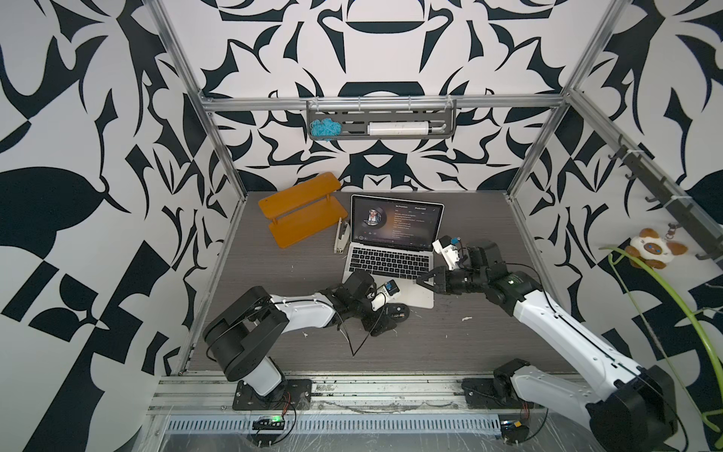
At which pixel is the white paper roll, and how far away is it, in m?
(413, 130), 0.915 m
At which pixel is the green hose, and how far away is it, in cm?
(620, 251), 68.6 cm
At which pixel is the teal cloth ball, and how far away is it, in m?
(328, 129), 0.921 m
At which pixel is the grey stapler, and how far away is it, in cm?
(343, 228), 107.6 cm
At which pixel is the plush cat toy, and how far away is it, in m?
(652, 248), 0.612 m
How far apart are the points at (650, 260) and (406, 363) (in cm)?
62.1
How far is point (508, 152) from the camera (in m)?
1.119
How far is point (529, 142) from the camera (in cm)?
107.6
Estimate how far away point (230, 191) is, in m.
1.206
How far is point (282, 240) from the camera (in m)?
1.047
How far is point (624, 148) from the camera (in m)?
0.699
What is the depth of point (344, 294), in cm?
70.8
